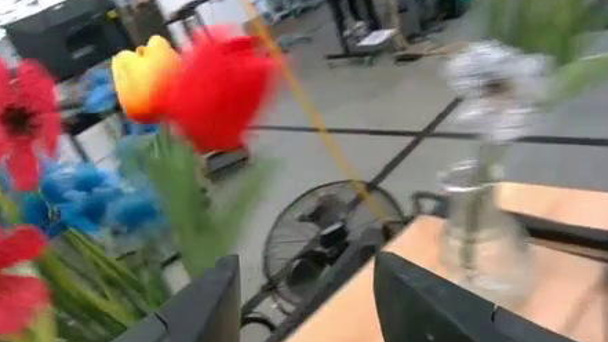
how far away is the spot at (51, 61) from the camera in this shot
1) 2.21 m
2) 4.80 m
1)
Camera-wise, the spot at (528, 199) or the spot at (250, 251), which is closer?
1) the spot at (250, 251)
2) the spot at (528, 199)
2)
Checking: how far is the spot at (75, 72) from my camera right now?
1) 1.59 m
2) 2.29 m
2)
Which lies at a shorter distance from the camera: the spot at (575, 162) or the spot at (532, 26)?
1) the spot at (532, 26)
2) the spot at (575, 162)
1)
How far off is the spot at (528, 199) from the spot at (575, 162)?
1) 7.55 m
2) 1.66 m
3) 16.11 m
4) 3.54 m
2)
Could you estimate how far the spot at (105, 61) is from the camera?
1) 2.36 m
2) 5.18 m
1)
